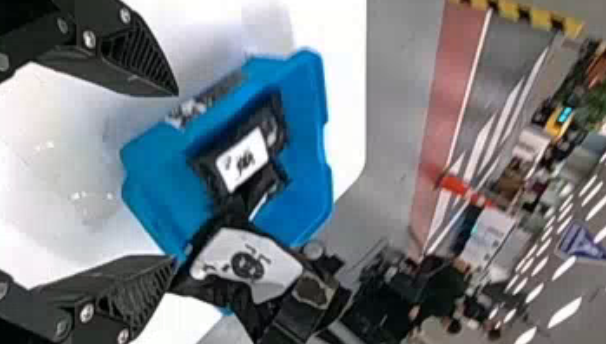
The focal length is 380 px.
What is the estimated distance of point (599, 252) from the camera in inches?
144.88

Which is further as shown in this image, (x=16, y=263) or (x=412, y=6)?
(x=412, y=6)

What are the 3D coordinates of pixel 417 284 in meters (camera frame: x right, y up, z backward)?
(1.287, -1.261, -4.191)

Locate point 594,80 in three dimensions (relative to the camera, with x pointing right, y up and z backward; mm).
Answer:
(6308, 1975, -8038)

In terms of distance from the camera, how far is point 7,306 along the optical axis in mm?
97

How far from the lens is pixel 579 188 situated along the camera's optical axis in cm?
824.1

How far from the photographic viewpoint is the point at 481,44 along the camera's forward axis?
11.301 feet

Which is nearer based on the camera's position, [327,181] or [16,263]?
[16,263]

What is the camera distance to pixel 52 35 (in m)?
0.116

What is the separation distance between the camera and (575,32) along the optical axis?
80.99 inches

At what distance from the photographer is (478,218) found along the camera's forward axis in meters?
7.858

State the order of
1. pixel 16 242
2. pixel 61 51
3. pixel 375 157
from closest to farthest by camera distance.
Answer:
1. pixel 61 51
2. pixel 16 242
3. pixel 375 157

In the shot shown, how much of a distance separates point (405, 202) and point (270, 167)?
12.658 feet

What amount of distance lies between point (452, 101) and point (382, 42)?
1.795 m

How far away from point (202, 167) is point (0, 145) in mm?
177

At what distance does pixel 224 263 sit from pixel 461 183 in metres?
4.606

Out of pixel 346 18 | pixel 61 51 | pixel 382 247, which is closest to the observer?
pixel 61 51

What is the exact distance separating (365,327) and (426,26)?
1964 mm

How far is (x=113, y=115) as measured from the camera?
335 mm

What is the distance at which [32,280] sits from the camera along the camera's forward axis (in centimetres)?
35.1

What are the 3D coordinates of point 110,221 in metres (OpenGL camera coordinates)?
(-0.199, -0.051, -0.386)

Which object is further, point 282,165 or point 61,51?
point 282,165

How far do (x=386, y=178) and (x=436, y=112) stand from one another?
2.640 ft
